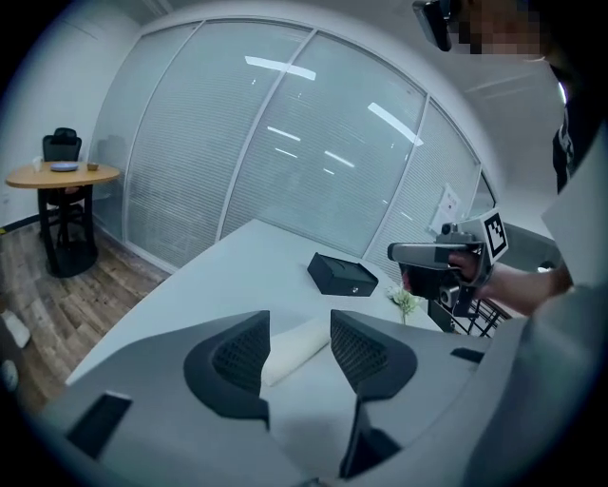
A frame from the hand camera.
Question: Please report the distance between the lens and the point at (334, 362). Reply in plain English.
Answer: It's roughly 23.1 cm from the lens.

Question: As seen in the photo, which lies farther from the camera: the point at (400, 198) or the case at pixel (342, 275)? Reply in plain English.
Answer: That's the point at (400, 198).

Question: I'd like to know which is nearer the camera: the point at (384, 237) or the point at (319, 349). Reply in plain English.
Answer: The point at (319, 349), it seems.

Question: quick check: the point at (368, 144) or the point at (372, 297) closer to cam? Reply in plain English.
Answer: The point at (372, 297) is closer.

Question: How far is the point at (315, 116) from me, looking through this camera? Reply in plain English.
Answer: I'd estimate 79.1 cm.

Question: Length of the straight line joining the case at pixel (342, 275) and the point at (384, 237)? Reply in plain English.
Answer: Roughly 85.8 cm.

